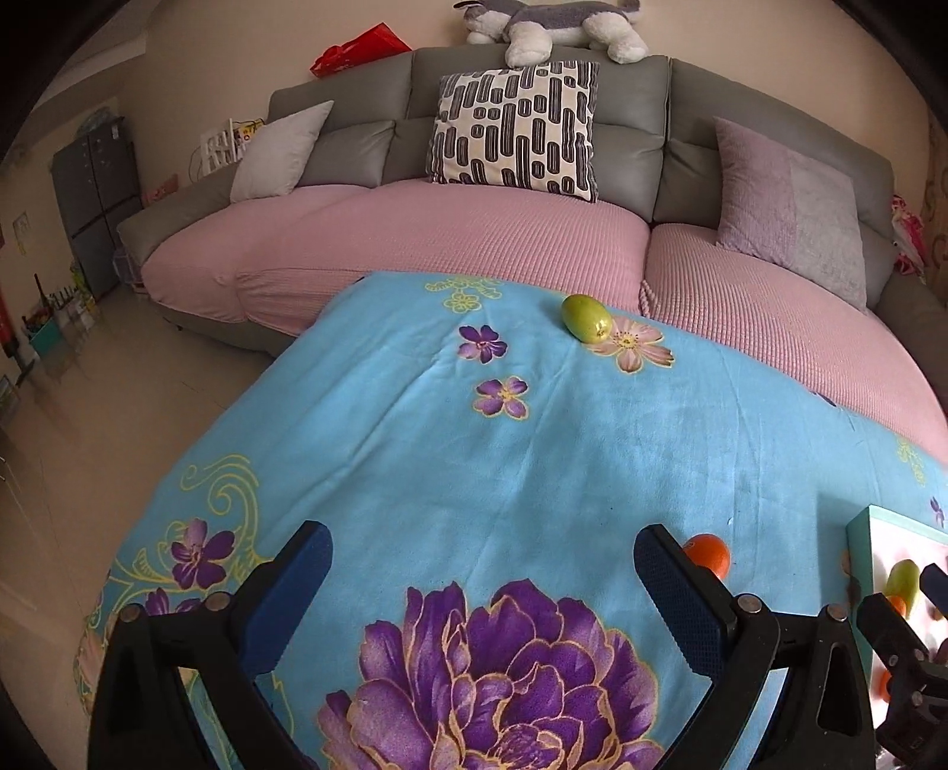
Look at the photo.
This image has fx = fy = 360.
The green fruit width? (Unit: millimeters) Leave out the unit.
51
